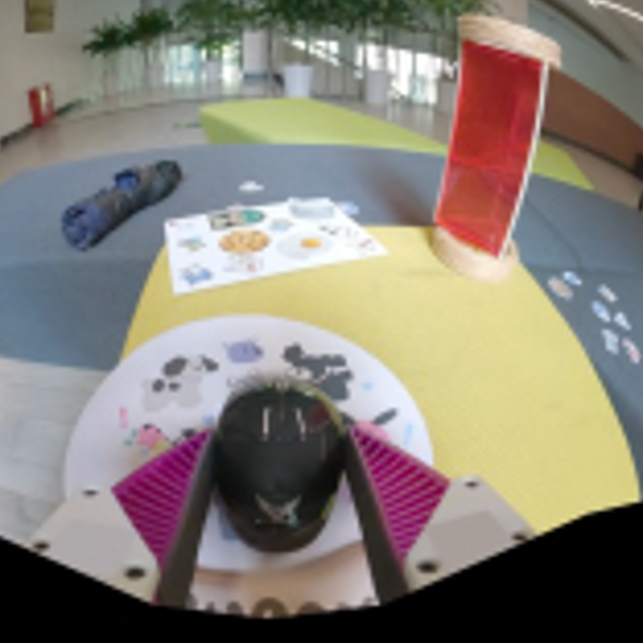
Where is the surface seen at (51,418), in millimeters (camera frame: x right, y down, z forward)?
(-564, 226, 592)

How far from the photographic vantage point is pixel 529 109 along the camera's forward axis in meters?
0.224

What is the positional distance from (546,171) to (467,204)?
889 mm

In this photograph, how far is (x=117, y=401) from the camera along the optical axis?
0.206 metres

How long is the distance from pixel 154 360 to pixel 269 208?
10.11 inches

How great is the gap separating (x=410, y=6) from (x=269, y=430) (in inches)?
178.21

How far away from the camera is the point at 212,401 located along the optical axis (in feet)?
0.707

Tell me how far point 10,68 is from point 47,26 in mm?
1041

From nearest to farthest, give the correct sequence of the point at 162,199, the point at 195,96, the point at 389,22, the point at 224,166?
the point at 162,199 < the point at 224,166 < the point at 389,22 < the point at 195,96

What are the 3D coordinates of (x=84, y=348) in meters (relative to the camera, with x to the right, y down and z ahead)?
(-0.463, 0.062, 0.602)

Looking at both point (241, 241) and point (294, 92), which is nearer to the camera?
point (241, 241)

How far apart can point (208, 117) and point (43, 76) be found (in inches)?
186.83

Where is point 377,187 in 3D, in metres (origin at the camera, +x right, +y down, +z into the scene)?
(0.103, -0.233, 0.602)

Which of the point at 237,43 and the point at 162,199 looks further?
the point at 237,43

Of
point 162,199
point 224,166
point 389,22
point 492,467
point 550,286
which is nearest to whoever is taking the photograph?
point 492,467

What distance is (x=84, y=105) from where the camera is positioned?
13.090ft

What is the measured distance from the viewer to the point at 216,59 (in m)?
4.226

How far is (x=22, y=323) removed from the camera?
1.758ft

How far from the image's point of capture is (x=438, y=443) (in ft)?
0.703

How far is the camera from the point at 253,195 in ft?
1.795

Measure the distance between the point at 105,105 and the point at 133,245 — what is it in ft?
17.679

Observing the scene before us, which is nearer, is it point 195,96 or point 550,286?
point 550,286

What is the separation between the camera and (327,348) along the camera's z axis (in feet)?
0.843
